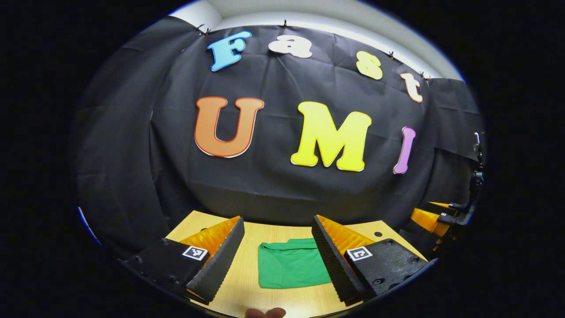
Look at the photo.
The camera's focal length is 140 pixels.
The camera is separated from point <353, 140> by 21.0 inches.
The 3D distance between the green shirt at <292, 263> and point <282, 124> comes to 22.7 inches.
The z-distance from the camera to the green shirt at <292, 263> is 13.7 inches.
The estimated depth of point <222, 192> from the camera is 21.9 inches.
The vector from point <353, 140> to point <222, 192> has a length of 23.9 inches.
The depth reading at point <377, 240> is 16.8 inches.
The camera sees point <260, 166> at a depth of 21.6 inches.
